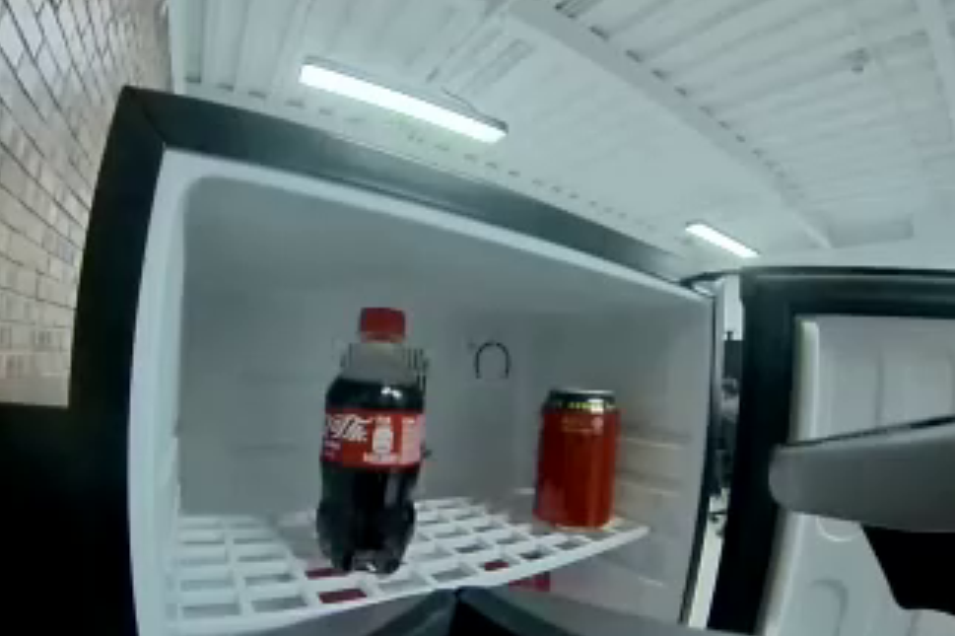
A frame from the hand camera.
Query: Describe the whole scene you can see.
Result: I'm looking into an open fridge or freezer compartment with white walls and a white grid shelf. A cola bottle with a red cap stands on the left of the shelf, and a red can stands on the right. Above the compartment there is a white ceiling with strip lights, and a brick wall is on the left.
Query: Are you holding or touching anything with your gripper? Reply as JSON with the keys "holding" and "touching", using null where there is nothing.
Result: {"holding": null, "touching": null}
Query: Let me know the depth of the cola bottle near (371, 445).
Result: 24.2 cm
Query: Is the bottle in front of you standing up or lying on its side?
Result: The bottle is standing upright.
